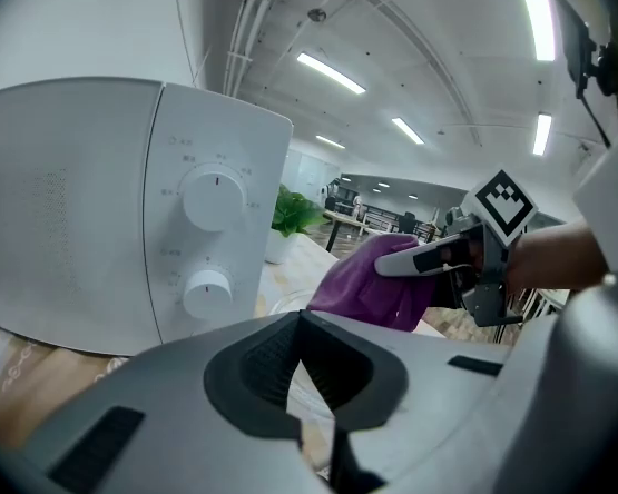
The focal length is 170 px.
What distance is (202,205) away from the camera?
8.7 cm

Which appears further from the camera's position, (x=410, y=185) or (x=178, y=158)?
(x=410, y=185)

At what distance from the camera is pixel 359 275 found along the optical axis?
205mm

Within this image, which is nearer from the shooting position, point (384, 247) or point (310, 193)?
point (384, 247)

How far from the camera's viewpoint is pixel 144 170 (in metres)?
0.07

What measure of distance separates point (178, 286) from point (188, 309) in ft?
0.07

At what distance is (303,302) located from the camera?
0.33 metres

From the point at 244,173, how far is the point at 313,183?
5.87 metres

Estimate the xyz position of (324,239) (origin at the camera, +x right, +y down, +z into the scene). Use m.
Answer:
(0.347, -0.158, 3.711)

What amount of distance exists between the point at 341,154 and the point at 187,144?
641.2cm

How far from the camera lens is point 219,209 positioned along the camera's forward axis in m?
0.09

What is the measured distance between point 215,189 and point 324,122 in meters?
6.22

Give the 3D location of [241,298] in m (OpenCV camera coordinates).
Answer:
(-0.064, 0.051, 0.152)

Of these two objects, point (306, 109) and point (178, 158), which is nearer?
point (178, 158)

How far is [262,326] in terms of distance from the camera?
0.09 m

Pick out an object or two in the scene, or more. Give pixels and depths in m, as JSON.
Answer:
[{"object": "cloth", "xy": [372, 282], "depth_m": 0.201}]

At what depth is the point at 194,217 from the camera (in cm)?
8.7

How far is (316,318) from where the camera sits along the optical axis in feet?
0.33
